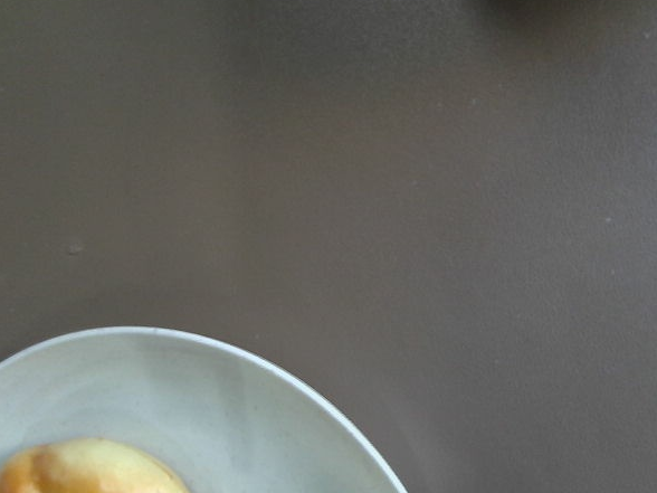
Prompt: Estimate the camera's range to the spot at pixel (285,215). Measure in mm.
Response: 183

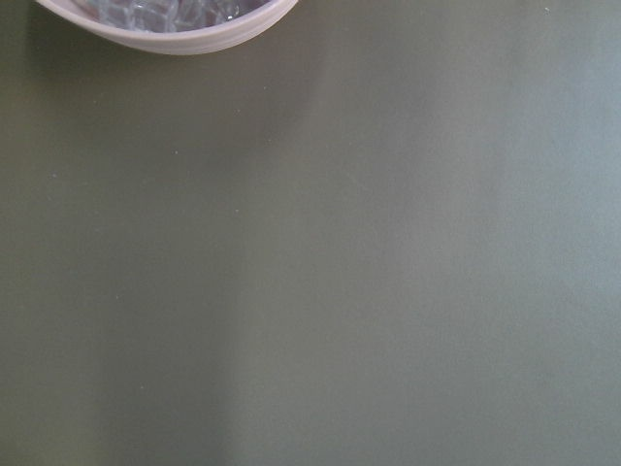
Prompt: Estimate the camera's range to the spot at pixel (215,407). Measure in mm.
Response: 314

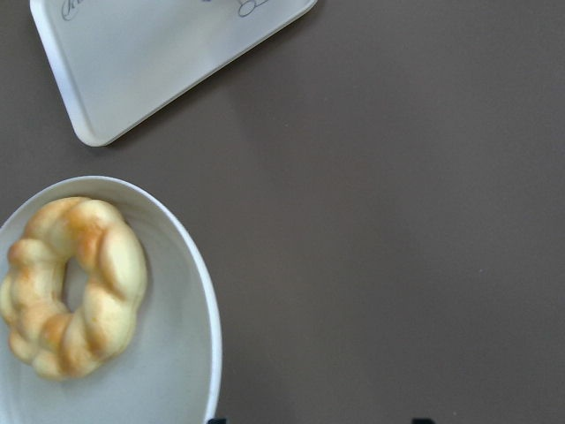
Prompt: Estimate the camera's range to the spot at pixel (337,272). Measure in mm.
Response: 351

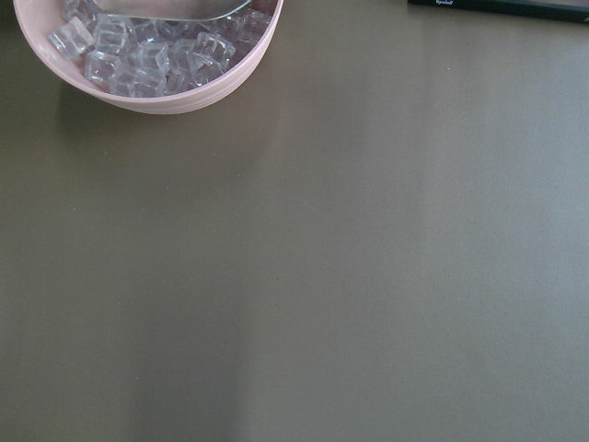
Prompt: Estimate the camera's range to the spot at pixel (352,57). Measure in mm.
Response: 401

